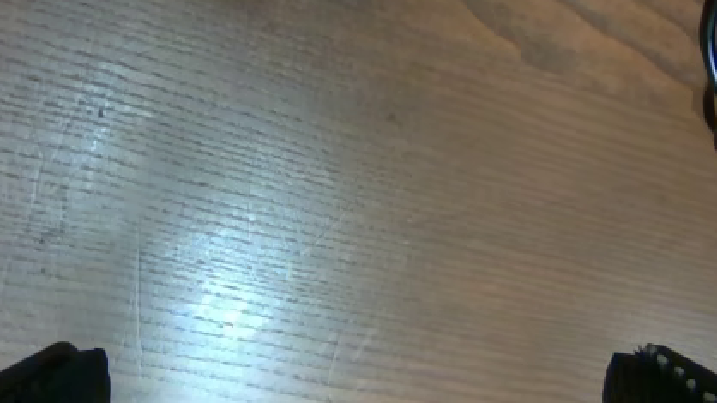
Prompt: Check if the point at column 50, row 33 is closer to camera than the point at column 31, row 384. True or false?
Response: False.

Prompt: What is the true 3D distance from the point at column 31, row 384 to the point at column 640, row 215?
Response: 24.1 centimetres.

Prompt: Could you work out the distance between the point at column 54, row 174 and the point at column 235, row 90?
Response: 6.9 centimetres.

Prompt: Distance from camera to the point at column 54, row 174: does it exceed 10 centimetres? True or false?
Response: True.

